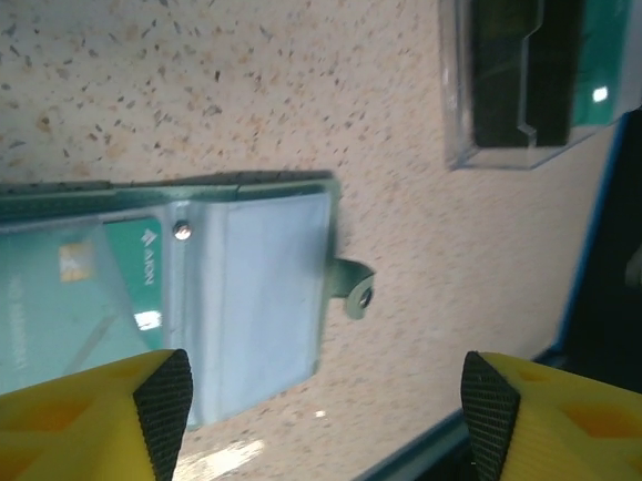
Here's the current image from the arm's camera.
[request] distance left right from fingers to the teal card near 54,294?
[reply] left: 77 mm
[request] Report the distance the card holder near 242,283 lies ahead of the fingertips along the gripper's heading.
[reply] about 70 mm
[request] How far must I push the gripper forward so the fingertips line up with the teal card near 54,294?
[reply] about 29 mm
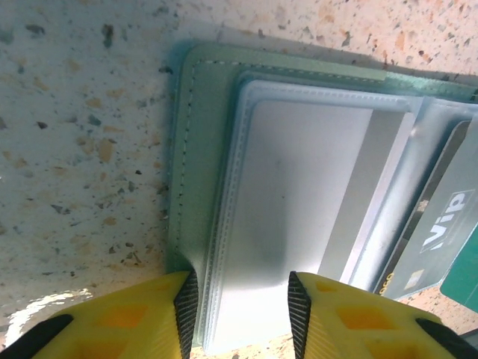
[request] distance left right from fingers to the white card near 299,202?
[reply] right: 16 mm
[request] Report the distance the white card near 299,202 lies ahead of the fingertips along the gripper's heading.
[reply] about 6 mm
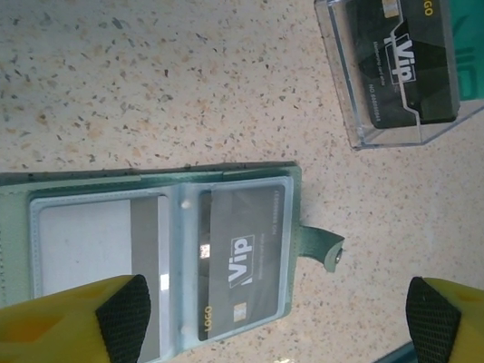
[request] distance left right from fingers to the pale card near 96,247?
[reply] left: 80 mm
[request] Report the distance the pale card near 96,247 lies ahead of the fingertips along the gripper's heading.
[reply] about 53 mm
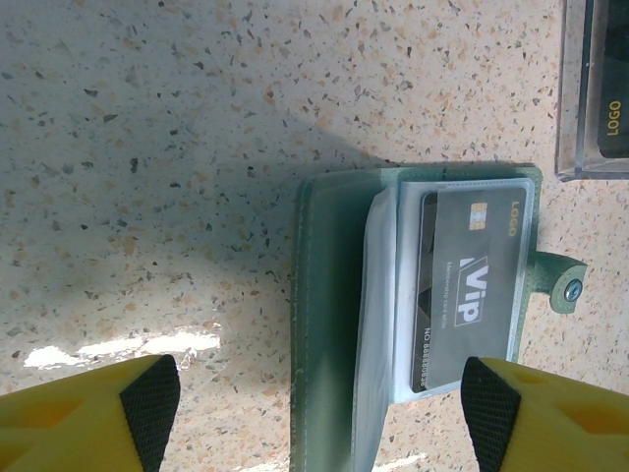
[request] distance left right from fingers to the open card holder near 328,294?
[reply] right: 3 mm
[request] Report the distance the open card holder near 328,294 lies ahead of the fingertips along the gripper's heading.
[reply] about 39 mm
